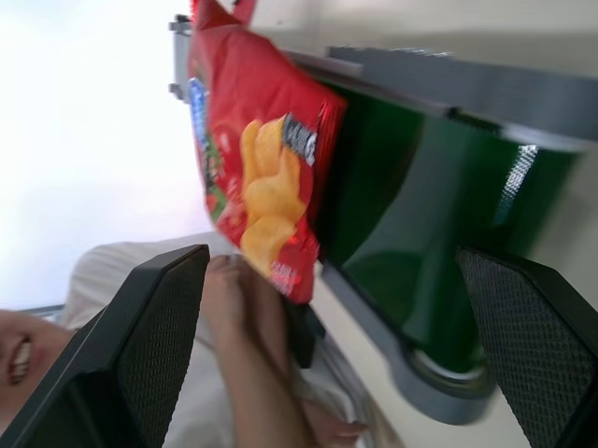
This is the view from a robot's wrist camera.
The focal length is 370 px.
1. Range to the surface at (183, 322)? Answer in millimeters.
Around 83 millimeters.
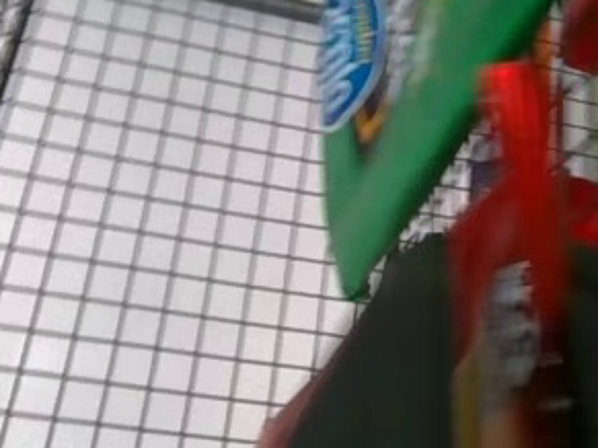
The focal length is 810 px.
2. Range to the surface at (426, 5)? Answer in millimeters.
Around 201 millimeters.
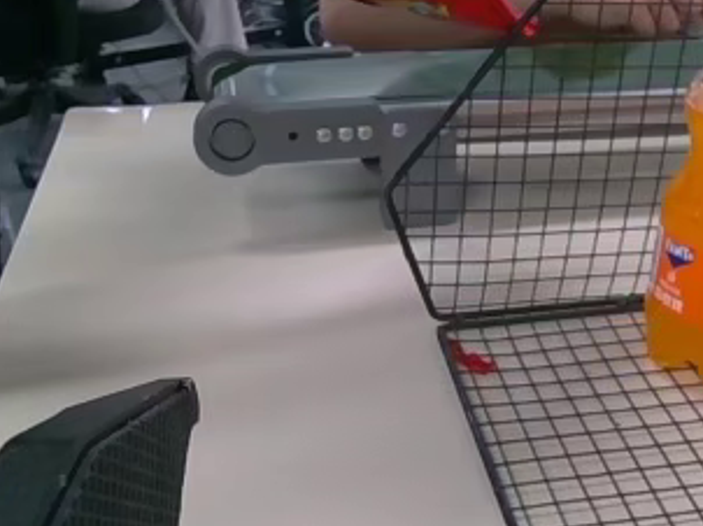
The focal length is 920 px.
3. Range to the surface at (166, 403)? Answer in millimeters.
Around 90 millimeters.
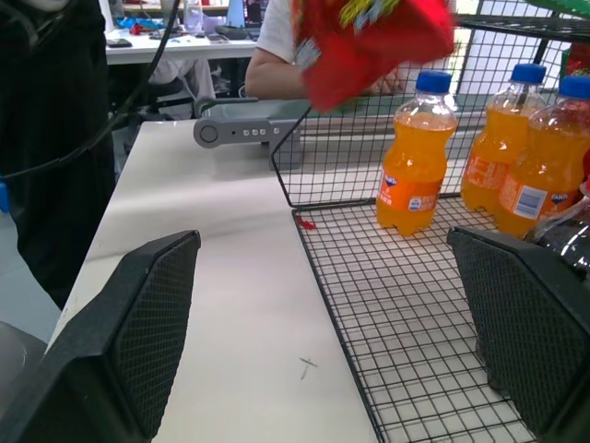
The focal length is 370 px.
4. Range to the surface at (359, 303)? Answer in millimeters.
Around 306 millimeters.
